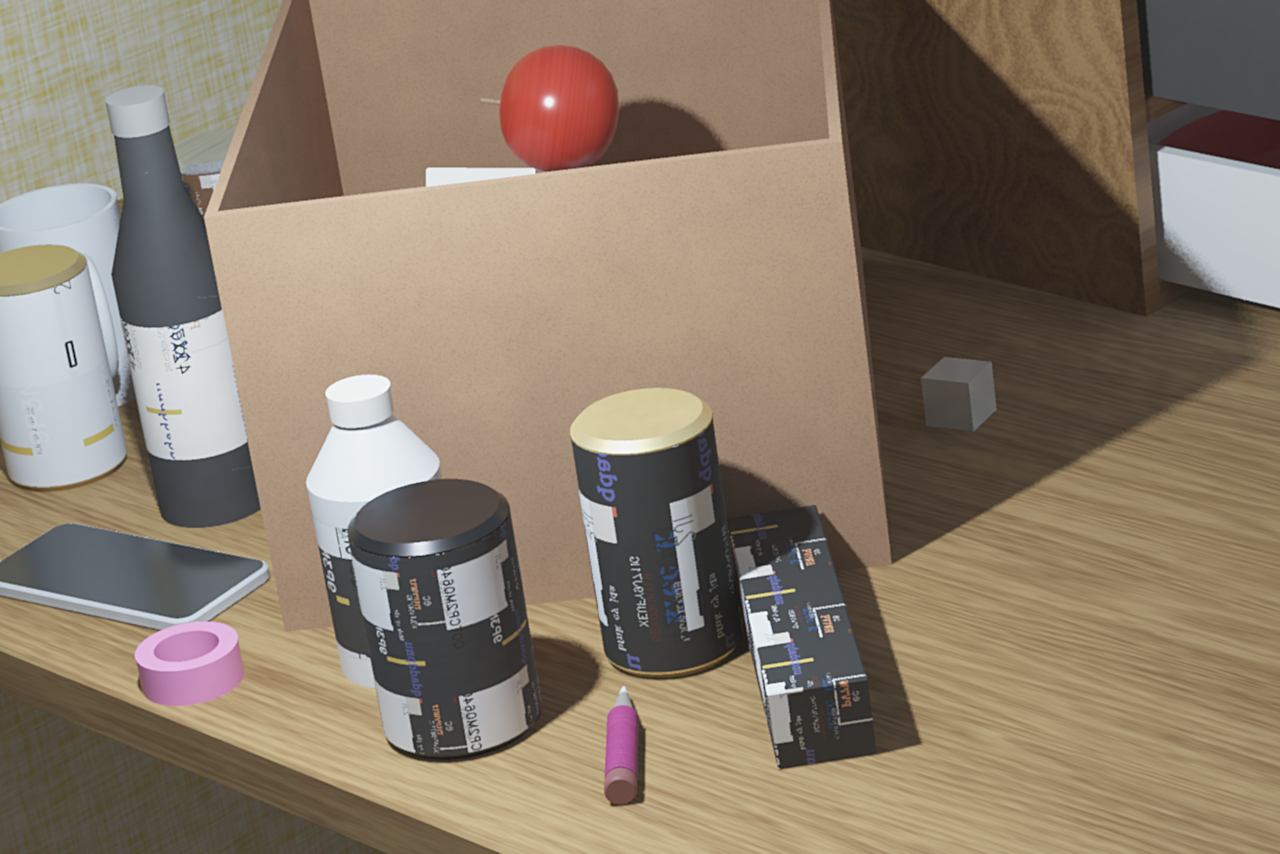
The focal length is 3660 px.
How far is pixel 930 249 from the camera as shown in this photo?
212.4 centimetres

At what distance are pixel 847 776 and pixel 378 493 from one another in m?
0.26

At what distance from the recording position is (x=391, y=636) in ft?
5.37

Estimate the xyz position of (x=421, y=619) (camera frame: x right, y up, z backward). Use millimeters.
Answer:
(-97, -86, -1627)

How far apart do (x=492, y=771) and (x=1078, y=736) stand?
263 millimetres

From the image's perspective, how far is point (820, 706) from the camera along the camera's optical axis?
1.60 m

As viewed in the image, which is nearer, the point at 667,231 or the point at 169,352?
the point at 667,231

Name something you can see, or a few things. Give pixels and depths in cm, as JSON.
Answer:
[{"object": "box", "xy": [800, 638], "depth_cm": 163.9}]

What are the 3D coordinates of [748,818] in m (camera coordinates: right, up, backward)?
(0.047, -0.169, -1.577)

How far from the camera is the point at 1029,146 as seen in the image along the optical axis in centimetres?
203.3

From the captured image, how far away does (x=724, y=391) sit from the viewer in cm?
174.5

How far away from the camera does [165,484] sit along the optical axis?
192.6 centimetres

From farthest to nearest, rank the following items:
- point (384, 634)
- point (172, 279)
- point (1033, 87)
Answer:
point (1033, 87)
point (172, 279)
point (384, 634)

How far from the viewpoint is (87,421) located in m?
1.98

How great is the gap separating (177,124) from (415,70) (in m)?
0.39

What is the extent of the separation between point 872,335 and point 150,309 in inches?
16.36

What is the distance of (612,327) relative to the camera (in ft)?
5.68

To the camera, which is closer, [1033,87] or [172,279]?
[172,279]
